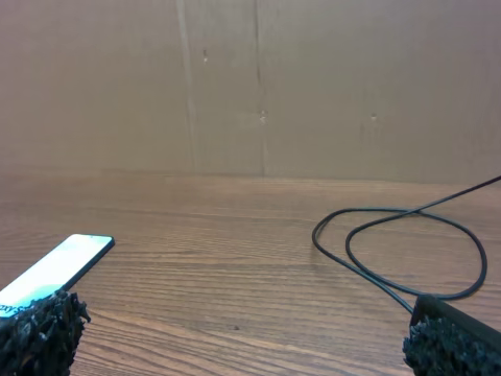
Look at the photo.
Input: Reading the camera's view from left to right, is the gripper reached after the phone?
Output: yes
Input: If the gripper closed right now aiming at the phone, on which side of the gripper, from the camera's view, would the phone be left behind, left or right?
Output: left
